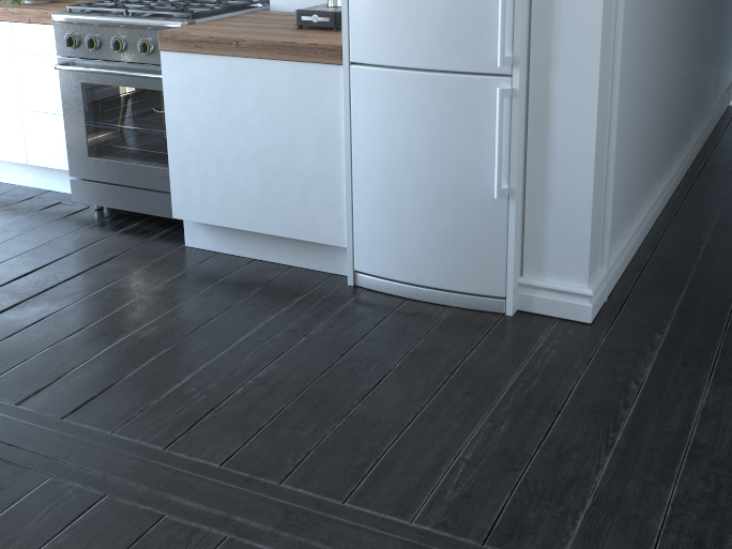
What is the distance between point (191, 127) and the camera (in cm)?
354

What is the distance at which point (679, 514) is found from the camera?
2209 millimetres

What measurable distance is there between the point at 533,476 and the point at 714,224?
2.07m

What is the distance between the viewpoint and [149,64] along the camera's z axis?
376cm

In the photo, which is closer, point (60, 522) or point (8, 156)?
point (60, 522)

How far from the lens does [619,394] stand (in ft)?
8.86

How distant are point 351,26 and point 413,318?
1.00 meters

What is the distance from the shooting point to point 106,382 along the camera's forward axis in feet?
9.28

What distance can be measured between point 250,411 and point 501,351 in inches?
31.5

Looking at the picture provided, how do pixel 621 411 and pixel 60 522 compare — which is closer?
pixel 60 522

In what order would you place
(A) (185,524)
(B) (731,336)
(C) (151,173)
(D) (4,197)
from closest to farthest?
(A) (185,524), (B) (731,336), (C) (151,173), (D) (4,197)

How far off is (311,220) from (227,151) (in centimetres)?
42

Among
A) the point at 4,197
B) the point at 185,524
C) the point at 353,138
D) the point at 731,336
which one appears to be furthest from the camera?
the point at 4,197

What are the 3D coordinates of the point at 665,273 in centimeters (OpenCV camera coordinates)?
(111, 0, 349)

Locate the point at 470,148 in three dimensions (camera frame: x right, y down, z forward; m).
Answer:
(0.34, -0.41, 3.01)

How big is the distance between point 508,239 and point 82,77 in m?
2.00

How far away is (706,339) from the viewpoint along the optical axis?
300cm

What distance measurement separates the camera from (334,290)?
11.2 feet

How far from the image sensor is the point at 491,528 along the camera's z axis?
2.19m

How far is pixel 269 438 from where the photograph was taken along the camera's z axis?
2543mm

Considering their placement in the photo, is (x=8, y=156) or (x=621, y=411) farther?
(x=8, y=156)

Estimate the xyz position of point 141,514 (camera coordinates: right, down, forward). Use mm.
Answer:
(-513, 544, 2263)

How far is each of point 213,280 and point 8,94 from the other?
1.66m
